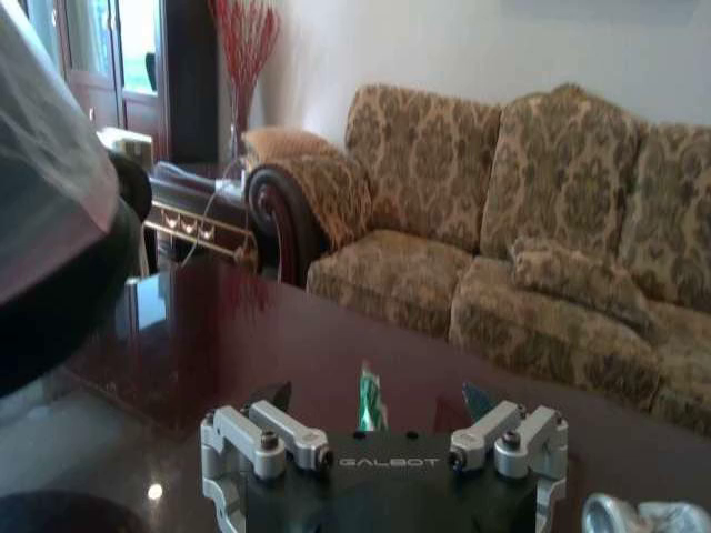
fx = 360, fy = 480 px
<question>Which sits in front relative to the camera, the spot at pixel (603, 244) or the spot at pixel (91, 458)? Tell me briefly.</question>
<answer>The spot at pixel (91, 458), by the look of it.</answer>
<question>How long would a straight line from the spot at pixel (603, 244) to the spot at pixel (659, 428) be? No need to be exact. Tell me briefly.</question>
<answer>Looks like 3 feet.</answer>
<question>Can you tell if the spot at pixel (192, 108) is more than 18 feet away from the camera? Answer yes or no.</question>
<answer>No.</answer>
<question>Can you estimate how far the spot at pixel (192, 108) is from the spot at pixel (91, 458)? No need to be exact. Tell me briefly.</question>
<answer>Somewhere around 8 feet.</answer>
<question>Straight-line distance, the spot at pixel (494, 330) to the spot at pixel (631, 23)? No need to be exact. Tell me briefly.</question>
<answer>roughly 4 feet</answer>
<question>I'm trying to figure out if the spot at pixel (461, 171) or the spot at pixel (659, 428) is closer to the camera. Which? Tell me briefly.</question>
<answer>Looks like the spot at pixel (659, 428).</answer>
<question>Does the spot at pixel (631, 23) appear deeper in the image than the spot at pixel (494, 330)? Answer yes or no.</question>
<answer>Yes.</answer>
